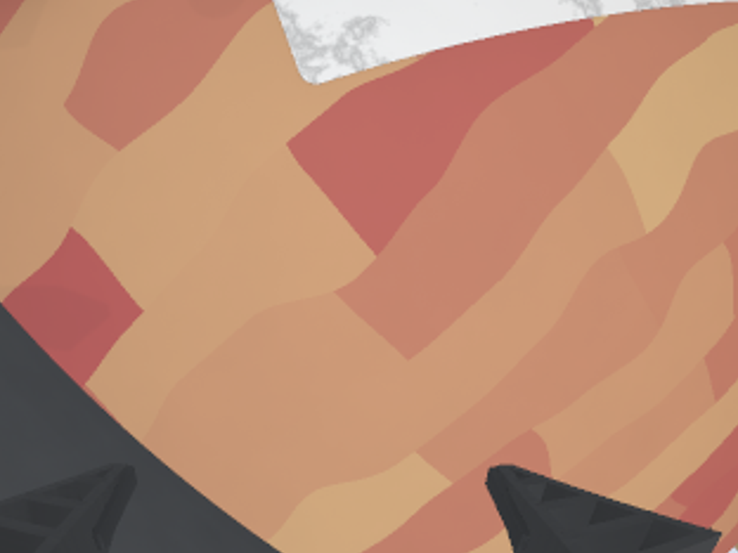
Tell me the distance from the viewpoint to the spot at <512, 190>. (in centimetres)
24.0
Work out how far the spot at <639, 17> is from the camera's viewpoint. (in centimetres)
22.3
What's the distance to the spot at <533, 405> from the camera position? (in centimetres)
27.7
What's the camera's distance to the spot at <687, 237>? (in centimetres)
26.2
